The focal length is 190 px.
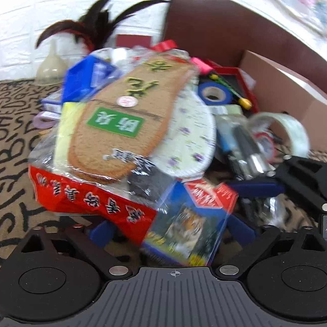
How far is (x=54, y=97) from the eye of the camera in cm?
22.1

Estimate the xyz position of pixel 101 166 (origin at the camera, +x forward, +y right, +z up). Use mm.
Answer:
(118, -40, -2)

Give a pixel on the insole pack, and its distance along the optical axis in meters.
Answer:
(115, 130), 0.136 meters

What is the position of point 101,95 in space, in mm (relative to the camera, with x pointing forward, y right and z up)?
(160, -58, 63)

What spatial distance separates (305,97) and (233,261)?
0.334m

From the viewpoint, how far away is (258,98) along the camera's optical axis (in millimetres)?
380

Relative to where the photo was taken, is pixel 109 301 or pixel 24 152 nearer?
pixel 109 301

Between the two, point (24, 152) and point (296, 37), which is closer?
point (24, 152)

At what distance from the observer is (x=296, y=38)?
1.219 ft

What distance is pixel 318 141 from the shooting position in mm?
316

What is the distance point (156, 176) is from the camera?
12.6 centimetres

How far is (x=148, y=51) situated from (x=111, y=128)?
17.4 cm

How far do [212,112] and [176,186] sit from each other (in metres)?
0.168

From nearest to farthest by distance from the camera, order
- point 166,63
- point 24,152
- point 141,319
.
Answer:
point 141,319
point 24,152
point 166,63

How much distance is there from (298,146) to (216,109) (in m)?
0.128

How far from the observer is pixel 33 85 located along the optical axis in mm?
310

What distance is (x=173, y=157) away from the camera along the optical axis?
0.142 meters

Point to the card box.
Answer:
(188, 223)
